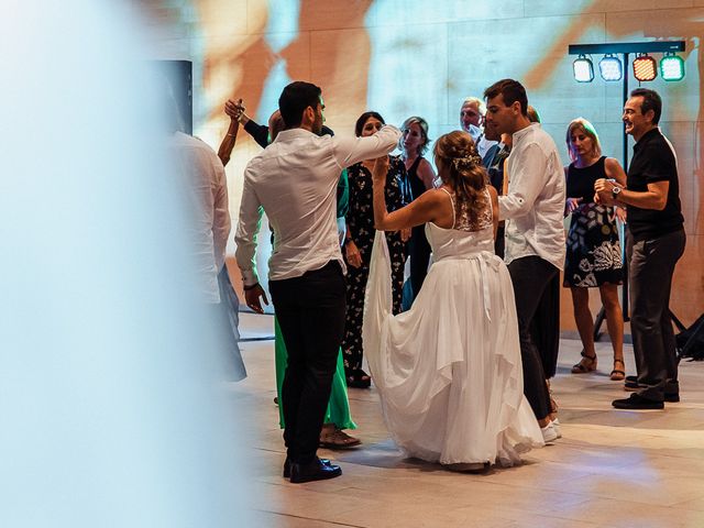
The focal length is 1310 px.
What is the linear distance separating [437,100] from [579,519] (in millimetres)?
6742

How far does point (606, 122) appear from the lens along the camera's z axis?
34.6 feet

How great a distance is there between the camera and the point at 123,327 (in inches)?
231

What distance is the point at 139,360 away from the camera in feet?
19.4

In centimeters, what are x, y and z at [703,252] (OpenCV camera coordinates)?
(278, -9, 1036)

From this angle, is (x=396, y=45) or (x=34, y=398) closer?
(x=34, y=398)

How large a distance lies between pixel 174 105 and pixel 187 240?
2.00 feet

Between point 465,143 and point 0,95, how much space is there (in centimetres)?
225

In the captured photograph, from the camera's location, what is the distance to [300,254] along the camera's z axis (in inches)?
224

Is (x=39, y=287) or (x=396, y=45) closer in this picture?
(x=39, y=287)

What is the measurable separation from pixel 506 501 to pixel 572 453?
1.05 metres

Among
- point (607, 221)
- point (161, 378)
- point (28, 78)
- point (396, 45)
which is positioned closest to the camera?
point (28, 78)

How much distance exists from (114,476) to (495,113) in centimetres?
275

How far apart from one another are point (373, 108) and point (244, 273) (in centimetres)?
626

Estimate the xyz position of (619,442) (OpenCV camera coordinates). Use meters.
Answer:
(1.36, 0.91, 6.64)

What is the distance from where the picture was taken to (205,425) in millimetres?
6922

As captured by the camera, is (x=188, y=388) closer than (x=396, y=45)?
Yes

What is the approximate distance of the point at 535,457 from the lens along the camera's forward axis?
20.7 feet

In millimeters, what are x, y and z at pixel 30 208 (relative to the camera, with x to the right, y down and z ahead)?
(-1210, -209, 4930)

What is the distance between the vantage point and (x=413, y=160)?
9.56 m

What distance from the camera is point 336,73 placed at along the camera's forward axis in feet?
39.4

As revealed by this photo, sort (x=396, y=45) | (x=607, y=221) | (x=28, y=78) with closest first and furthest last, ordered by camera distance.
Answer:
(x=28, y=78) < (x=607, y=221) < (x=396, y=45)

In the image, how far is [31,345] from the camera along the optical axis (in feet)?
16.6
